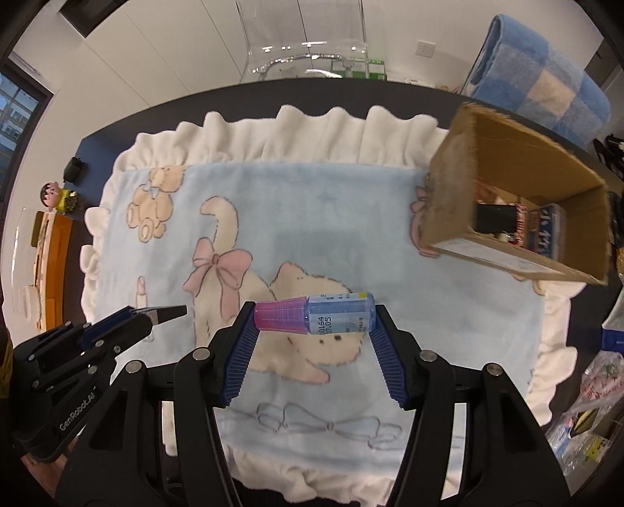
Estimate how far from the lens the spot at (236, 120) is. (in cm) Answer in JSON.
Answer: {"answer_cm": 33.4}
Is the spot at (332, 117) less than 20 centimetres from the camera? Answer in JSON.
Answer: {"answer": false}
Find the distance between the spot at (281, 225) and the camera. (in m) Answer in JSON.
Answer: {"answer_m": 0.286}
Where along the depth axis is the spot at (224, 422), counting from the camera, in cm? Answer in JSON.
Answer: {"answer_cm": 24.7}
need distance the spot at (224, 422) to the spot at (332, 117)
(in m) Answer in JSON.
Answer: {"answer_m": 0.439}
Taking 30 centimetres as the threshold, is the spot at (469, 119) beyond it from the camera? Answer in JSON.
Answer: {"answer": false}
